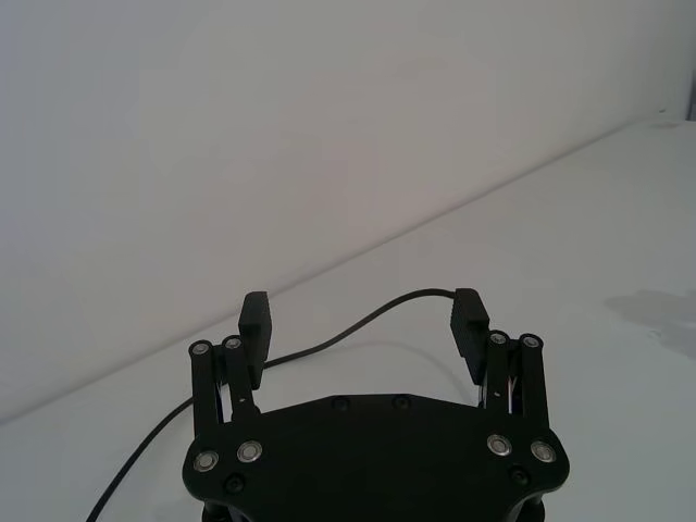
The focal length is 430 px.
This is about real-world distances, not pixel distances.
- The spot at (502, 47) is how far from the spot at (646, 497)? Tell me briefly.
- That's roughly 501 mm.
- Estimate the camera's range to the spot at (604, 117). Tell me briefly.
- The spot at (604, 117) sits about 715 mm away.
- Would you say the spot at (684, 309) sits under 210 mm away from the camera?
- no
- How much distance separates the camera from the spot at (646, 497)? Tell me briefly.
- About 229 mm.
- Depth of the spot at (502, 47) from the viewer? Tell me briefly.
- About 532 mm from the camera.
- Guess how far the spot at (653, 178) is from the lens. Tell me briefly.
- Roughly 571 mm from the viewpoint.
